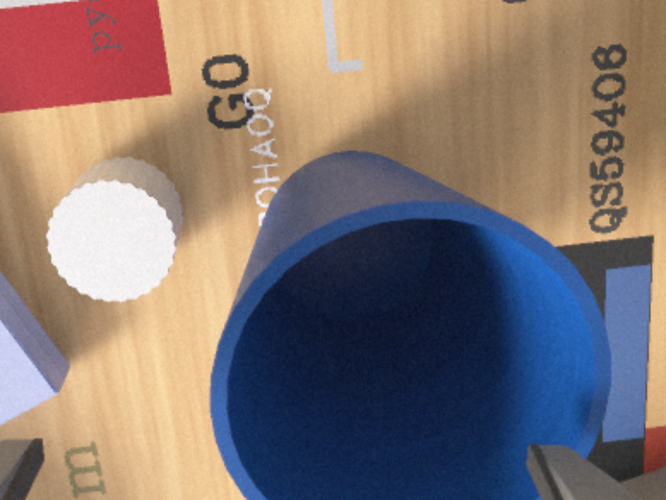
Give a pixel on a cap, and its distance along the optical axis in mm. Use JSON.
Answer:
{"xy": [117, 230], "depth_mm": 216}

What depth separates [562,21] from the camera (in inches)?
9.45

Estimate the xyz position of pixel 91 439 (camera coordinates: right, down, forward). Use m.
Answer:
(-0.074, 0.058, 0.264)

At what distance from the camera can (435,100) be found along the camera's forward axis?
243 mm

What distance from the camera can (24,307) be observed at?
24.7 cm

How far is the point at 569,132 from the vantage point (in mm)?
249

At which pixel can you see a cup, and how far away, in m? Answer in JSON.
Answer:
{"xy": [401, 365], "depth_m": 0.229}

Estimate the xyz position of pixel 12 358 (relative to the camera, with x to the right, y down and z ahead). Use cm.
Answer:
(-8.6, 2.9, 23.4)

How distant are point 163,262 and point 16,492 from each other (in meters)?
0.09

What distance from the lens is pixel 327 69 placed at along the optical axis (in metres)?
0.24

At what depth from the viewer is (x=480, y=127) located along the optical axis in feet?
0.81

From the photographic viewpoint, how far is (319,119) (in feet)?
0.79

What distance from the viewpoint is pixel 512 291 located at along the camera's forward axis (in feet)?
0.64
